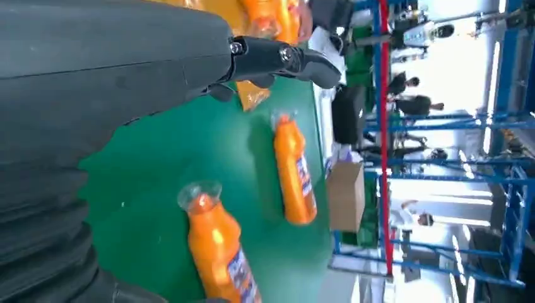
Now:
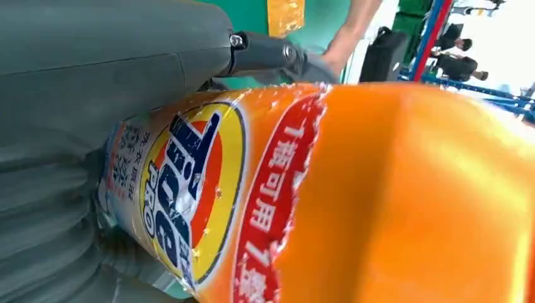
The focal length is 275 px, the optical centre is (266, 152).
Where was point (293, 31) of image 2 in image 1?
[262, 100]
